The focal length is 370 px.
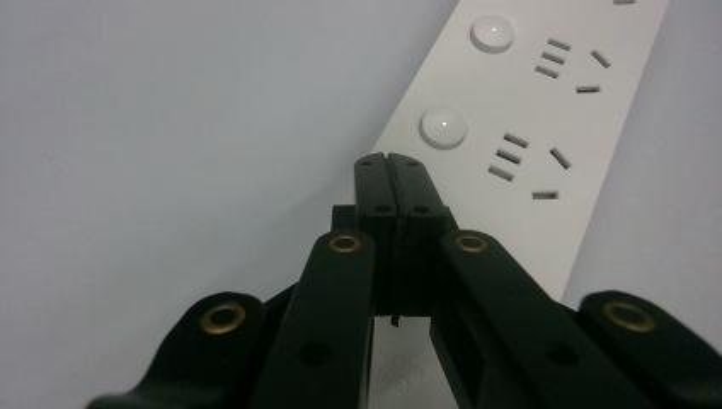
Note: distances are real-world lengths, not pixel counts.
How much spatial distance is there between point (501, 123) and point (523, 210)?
30mm

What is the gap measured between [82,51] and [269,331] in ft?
0.637

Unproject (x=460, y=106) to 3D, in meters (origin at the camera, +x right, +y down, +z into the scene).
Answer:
(0.033, -0.033, 0.122)

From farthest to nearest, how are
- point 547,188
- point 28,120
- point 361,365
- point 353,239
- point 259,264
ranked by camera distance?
1. point 28,120
2. point 259,264
3. point 547,188
4. point 353,239
5. point 361,365

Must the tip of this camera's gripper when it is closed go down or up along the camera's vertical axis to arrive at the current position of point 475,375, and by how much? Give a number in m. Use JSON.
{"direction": "down", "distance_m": 0.027}

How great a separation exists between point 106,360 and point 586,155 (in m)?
0.174

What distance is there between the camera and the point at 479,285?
0.212ft

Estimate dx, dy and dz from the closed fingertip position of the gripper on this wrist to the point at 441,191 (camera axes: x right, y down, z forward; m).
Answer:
(0.015, -0.006, 0.000)

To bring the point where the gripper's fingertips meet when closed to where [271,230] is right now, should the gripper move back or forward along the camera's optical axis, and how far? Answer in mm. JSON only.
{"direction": "forward", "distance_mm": 31}

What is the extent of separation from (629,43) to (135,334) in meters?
0.202

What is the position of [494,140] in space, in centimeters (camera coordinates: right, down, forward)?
(4.2, -2.0, 11.7)

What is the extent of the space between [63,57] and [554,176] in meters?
0.224

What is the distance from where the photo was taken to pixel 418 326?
0.090 metres

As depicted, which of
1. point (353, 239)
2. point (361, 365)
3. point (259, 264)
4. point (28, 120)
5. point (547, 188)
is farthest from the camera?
point (28, 120)

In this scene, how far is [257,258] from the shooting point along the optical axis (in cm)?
13.9

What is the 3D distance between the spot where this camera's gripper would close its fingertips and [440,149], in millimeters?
25

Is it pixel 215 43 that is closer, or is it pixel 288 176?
pixel 288 176

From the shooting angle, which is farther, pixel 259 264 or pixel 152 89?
pixel 152 89

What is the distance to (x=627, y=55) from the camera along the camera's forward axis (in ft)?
0.416

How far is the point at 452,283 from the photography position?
71 mm

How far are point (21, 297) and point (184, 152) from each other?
0.080 metres

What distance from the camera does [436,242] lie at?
3.12 inches

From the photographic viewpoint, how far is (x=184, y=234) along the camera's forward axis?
143 millimetres

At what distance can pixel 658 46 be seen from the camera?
0.543 feet

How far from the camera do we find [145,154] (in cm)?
15.7

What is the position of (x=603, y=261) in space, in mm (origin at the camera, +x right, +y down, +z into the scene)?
(88, 21, 133)

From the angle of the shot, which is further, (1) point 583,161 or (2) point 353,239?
(1) point 583,161
